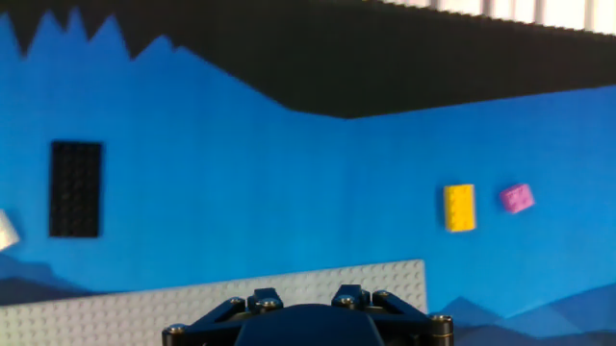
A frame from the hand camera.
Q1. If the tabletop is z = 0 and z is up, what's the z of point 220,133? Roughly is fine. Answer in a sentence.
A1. Measured up from the tabletop, point 220,133 is at 0 cm.

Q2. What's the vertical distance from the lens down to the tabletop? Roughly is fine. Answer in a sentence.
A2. The lens's height over the tabletop is 30 cm.

